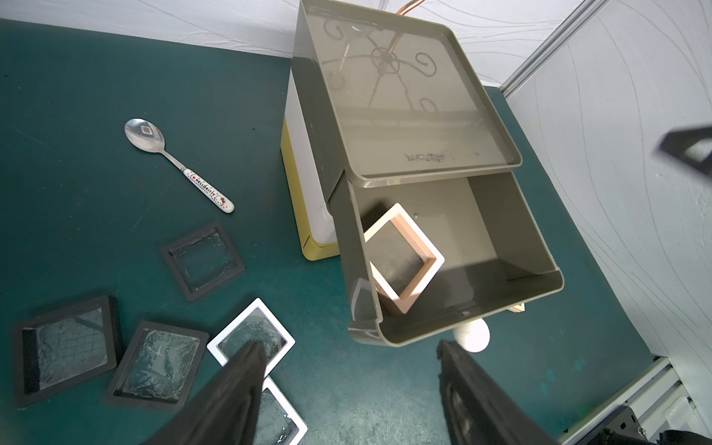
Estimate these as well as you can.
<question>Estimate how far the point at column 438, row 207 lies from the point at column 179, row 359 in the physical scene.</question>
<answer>32.0 centimeters.</answer>
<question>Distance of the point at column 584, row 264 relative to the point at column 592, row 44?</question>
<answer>49.4 centimeters.</answer>
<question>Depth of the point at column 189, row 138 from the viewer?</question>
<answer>36.7 centimeters.</answer>
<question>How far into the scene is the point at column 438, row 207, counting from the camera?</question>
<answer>27.4 centimeters.</answer>
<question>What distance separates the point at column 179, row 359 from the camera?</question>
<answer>26.9 centimeters.</answer>
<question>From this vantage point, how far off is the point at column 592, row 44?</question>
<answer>59.9 centimeters.</answer>
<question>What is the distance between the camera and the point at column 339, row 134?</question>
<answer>18.2 centimeters.</answer>
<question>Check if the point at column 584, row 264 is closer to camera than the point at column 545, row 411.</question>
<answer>No.</answer>
